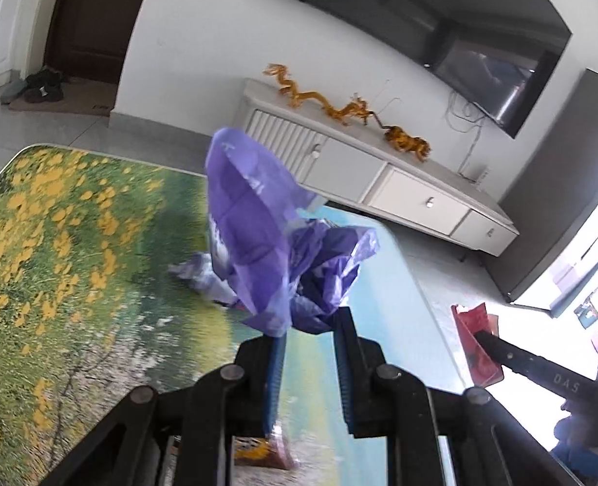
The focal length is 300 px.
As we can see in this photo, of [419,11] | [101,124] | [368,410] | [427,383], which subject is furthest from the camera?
[101,124]

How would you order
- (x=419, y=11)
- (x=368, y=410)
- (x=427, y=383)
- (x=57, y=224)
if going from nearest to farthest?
(x=368, y=410)
(x=57, y=224)
(x=427, y=383)
(x=419, y=11)

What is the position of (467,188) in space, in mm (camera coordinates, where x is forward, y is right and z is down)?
(1475, 944, -303)

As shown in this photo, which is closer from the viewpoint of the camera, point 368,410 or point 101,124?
point 368,410

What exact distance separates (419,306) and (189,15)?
1297mm

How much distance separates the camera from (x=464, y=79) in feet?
3.75

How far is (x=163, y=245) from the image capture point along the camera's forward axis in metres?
0.27

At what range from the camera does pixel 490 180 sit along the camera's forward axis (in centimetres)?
166.9

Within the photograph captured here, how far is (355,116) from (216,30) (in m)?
0.73

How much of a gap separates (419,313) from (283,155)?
2.900ft

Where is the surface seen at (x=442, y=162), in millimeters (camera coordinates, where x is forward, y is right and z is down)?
(1544, 829, -464)

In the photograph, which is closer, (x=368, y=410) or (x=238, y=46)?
(x=368, y=410)

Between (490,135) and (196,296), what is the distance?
6.014 feet

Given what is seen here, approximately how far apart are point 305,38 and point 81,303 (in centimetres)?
124.0

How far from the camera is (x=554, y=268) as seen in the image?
140.3cm

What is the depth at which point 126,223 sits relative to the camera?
10.53 inches

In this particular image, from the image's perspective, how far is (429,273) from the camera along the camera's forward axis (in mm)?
1428

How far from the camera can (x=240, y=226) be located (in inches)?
3.35

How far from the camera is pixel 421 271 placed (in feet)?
4.62

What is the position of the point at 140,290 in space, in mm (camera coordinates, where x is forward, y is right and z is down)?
(226, -135, 40)

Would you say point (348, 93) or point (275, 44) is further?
point (348, 93)

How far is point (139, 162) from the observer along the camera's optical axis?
13.48 inches

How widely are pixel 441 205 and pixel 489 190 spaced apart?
71.0 centimetres
